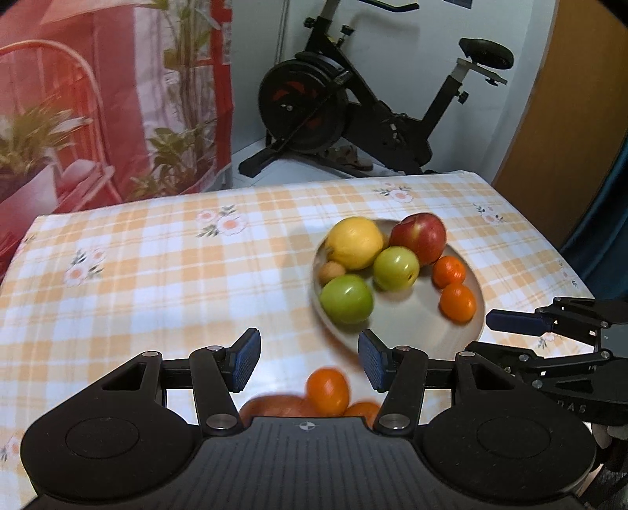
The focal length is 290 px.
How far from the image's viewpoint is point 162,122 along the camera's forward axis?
0.603 metres

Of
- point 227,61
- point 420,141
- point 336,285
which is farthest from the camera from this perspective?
point 420,141

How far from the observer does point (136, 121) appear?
0.524 m

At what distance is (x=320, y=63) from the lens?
3.286 feet

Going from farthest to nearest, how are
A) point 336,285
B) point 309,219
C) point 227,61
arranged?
1. point 227,61
2. point 309,219
3. point 336,285

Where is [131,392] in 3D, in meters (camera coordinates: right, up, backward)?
(-0.047, -0.034, -0.062)

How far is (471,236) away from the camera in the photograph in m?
0.394

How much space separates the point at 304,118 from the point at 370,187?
3.067ft

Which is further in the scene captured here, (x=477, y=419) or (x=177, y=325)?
(x=177, y=325)

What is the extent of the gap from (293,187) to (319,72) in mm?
906

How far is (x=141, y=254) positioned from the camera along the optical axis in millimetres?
311

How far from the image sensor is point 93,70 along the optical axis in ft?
1.119

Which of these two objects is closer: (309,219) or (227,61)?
(309,219)

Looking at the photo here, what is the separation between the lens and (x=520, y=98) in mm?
855

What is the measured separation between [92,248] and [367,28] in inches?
56.31

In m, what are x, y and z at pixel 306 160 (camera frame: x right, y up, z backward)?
(-0.005, 0.535, -1.424)

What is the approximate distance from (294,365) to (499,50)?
105.7 cm

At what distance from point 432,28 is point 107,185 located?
1365 millimetres

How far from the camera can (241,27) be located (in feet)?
3.186

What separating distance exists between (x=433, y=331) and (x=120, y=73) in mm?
701

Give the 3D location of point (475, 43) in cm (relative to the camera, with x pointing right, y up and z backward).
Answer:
(54.1, 72.0, -62.2)

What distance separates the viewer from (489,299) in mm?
314

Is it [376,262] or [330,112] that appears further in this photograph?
[330,112]
